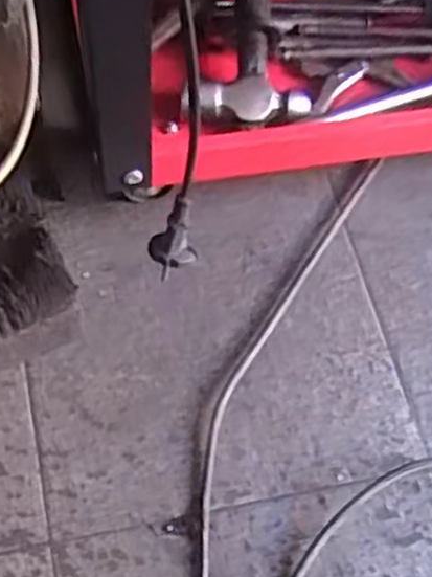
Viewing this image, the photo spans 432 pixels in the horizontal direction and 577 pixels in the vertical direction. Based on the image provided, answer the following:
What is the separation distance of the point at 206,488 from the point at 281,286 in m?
0.19

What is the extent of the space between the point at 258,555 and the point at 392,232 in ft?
1.04

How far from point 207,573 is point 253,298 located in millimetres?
236

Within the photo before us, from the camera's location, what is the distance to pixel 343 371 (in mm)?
645

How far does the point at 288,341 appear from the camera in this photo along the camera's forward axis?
0.66 meters

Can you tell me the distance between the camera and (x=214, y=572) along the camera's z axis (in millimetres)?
553

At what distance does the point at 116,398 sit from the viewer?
620 mm

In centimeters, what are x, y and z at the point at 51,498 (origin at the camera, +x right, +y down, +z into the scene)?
(-12.5, 16.1, 57.3)

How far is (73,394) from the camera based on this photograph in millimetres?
619

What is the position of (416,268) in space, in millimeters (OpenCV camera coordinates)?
(176, -15, 702)

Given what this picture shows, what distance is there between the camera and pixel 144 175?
25.10 inches

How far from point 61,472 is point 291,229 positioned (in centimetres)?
29.5

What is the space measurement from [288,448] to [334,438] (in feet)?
0.12

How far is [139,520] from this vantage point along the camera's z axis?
1.866 ft

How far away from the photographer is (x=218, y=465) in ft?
1.95

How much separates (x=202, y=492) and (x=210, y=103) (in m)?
0.32

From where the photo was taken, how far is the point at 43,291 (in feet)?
1.95

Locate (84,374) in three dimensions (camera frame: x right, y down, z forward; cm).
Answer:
(-10.8, 7.1, 62.8)
